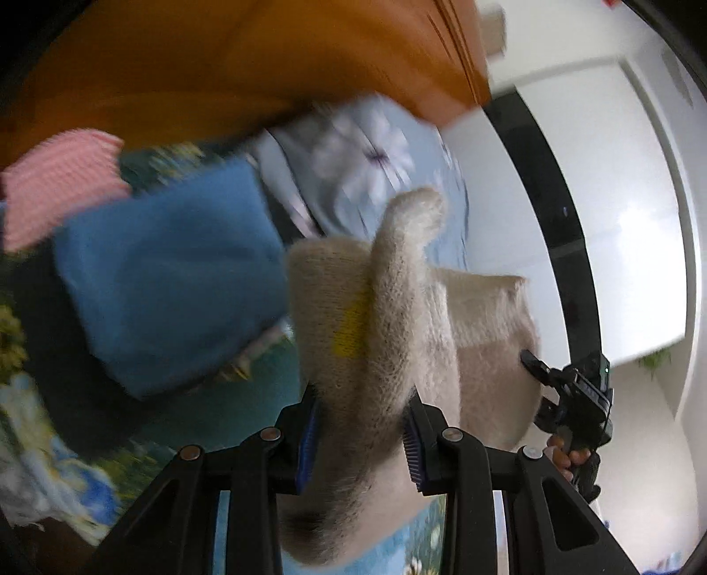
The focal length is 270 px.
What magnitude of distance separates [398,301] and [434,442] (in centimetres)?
5.3

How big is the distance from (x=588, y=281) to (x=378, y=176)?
59.99 inches

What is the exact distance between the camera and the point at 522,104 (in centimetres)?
87.4

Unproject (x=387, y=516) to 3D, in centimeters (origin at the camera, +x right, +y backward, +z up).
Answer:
(1.6, -10.8, -10.6)

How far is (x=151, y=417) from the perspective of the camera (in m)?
0.249

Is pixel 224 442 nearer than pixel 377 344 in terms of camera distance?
No

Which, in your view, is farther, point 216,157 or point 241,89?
point 216,157

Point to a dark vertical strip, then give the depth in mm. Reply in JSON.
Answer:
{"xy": [544, 186], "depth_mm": 1067}

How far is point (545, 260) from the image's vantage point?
126.9 centimetres

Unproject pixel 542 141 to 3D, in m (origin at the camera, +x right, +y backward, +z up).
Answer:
(0.940, -0.940, 0.843)

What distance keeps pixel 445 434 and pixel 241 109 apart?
1.822ft

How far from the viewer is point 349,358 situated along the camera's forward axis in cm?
10.3

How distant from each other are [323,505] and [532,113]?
1582mm

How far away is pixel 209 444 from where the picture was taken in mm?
300

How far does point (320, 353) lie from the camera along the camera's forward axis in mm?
106

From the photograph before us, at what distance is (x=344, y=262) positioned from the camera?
0.361ft

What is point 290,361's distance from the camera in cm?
46.1

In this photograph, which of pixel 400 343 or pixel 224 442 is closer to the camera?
pixel 400 343
